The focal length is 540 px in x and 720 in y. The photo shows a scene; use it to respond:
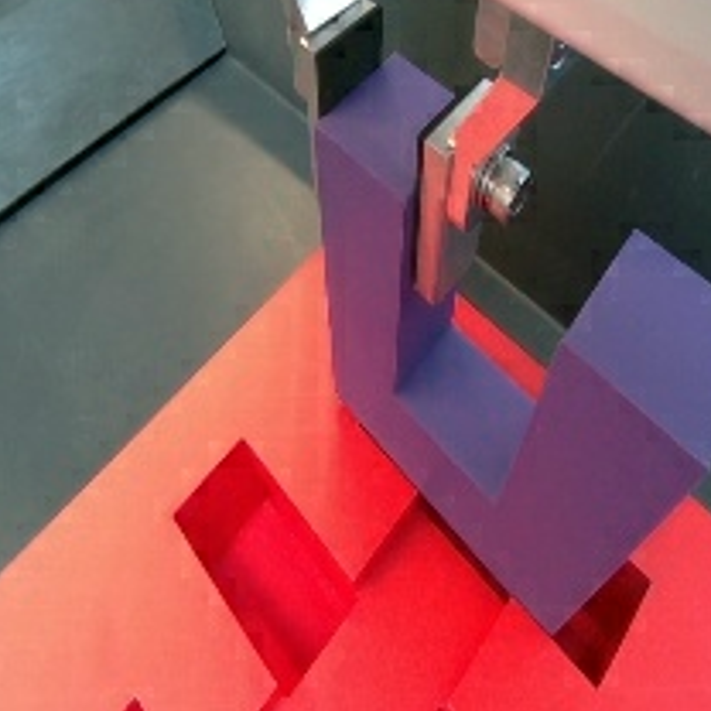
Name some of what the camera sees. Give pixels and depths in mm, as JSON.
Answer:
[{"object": "block", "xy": [586, 411], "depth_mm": 112}]

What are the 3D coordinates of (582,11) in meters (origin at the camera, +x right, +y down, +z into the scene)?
(0.029, -0.033, 0.066)

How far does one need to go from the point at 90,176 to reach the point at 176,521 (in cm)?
24.5

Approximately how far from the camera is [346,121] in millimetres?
136

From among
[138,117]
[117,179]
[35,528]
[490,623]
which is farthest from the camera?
[138,117]

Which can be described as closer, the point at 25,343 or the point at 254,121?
the point at 25,343

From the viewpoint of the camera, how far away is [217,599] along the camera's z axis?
7.26 inches

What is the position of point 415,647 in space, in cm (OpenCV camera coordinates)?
(2.0, 7.4, 18.1)

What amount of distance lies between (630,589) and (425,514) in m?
0.074

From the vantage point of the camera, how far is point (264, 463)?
205 mm

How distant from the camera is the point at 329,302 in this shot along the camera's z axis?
7.02 inches

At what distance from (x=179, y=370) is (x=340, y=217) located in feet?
0.565

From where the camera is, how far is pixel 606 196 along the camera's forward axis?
24.6 cm

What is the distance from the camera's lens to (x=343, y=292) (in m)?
0.168

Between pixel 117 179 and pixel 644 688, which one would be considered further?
pixel 117 179

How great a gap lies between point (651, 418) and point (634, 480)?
0.016 metres

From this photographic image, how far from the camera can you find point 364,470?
201 mm

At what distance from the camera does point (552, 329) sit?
284 millimetres
